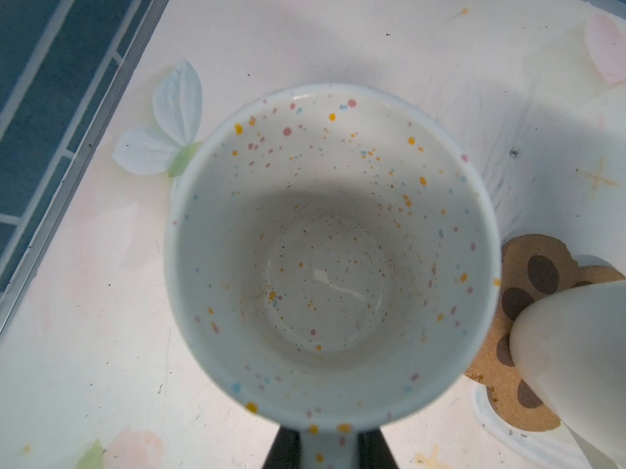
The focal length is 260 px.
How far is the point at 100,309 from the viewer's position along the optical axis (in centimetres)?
18.1

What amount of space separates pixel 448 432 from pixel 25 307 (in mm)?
289

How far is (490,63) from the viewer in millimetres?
193

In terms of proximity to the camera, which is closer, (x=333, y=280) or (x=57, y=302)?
(x=333, y=280)

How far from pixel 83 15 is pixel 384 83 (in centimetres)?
22.4

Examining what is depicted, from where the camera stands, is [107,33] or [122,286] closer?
[122,286]

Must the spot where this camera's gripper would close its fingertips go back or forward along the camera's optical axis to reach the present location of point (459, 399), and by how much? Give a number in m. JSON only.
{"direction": "forward", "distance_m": 0.070}

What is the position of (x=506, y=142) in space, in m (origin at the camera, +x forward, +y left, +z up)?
(0.185, -0.140, 0.062)

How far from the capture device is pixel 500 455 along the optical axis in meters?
0.156

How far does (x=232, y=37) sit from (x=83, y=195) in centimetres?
14.9

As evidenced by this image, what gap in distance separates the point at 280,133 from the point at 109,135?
179 mm

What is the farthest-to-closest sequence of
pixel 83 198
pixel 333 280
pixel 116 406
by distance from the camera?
pixel 83 198
pixel 116 406
pixel 333 280

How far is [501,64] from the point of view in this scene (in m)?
0.193

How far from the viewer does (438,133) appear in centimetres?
7.0

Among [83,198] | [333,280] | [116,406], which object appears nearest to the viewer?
[333,280]

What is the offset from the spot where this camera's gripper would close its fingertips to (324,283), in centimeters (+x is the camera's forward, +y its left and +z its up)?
(5.2, -0.1, 2.9)

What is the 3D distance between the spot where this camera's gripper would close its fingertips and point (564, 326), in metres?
0.118

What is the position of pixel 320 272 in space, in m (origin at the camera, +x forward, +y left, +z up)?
(0.146, -0.005, -0.020)

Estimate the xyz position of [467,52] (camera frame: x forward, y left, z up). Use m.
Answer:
(0.195, -0.115, 0.126)

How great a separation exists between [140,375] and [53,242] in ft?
0.340

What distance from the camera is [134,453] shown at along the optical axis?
167 mm

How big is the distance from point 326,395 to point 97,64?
26.3 cm

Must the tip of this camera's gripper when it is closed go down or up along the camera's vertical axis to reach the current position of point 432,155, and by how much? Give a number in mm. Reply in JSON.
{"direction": "up", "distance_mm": 76}

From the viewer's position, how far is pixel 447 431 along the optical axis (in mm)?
160

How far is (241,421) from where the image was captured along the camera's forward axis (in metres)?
0.167

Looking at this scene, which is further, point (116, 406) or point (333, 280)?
point (116, 406)

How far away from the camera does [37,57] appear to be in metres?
0.204
